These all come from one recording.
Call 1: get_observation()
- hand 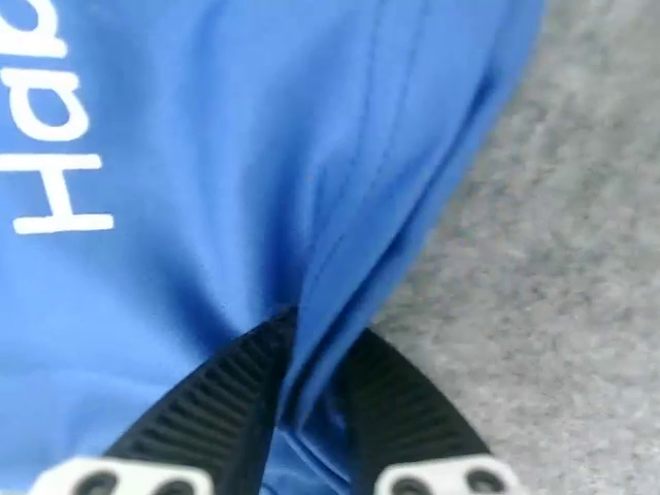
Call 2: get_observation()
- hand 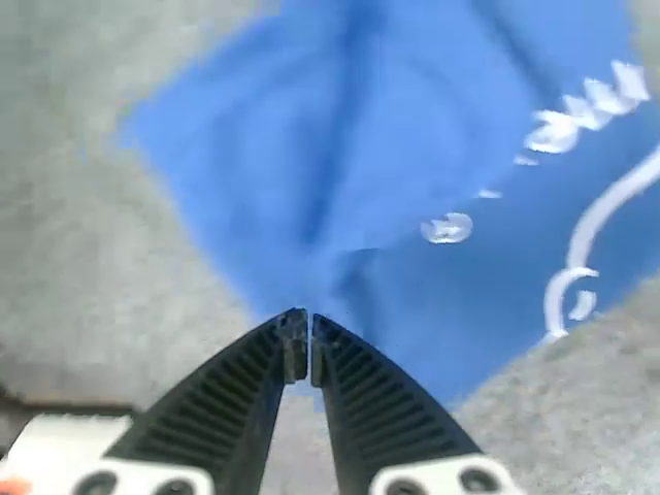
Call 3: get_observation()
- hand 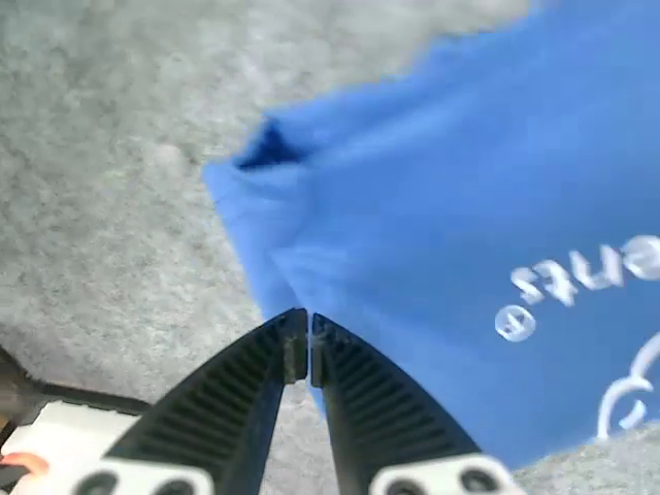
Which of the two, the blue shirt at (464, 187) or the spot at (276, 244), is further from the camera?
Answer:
spot at (276, 244)
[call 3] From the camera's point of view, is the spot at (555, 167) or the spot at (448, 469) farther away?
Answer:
spot at (555, 167)
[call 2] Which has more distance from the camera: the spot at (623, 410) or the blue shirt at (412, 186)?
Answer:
spot at (623, 410)
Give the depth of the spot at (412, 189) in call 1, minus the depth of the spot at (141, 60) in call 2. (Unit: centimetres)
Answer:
-7.4
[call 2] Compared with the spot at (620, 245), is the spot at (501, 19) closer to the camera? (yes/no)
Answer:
yes
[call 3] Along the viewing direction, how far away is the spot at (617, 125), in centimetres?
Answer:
13.5
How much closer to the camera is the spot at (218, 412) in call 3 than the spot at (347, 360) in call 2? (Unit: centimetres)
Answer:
2.1
